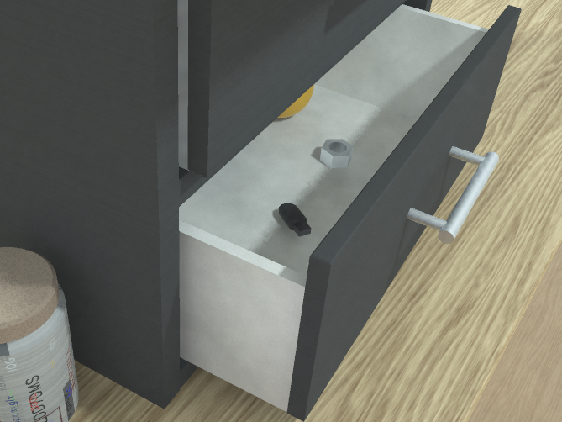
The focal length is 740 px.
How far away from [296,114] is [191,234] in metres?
0.331

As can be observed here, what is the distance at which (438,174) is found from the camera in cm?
56.0

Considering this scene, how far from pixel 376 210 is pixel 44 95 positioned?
0.612ft

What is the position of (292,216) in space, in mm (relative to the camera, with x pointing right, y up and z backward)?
(9, -4, -583)

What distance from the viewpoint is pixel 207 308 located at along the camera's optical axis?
17.35 inches

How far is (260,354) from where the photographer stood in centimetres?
43.9

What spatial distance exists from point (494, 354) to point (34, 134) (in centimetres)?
34.8

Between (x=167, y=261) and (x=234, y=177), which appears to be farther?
(x=234, y=177)

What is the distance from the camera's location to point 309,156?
2.188 ft

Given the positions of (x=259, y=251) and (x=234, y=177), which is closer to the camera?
(x=259, y=251)

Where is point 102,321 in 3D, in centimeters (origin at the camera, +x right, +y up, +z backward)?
(-11.0, -6.8, -45.2)

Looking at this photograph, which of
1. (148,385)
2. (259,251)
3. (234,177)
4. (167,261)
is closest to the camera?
(167,261)

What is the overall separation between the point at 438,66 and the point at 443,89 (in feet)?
0.614

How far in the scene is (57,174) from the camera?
1.290 feet

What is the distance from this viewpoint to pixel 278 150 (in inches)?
26.42

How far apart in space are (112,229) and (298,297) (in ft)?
0.347

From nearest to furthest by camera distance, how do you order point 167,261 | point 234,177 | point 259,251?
1. point 167,261
2. point 259,251
3. point 234,177

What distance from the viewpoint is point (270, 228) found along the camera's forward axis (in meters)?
0.586

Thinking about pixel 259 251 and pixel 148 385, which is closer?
pixel 148 385

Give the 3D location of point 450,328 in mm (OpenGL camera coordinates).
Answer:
(126, -87, -547)

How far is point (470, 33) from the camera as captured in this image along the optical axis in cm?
65.7

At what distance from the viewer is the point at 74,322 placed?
0.469 m

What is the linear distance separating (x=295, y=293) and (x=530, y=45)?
26.21 inches
